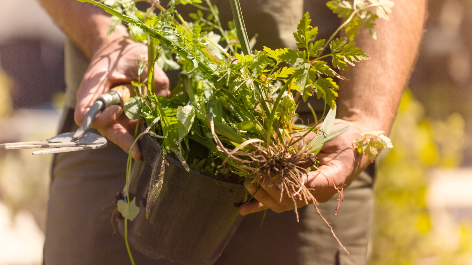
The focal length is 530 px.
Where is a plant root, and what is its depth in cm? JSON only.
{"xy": [291, 179], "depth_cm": 60.7}
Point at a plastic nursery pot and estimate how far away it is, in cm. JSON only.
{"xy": [182, 212], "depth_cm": 67.7}
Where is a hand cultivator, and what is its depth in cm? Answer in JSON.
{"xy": [80, 134], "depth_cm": 65.0}
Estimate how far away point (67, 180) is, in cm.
87.6
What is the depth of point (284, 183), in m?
0.600
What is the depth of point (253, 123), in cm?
64.4
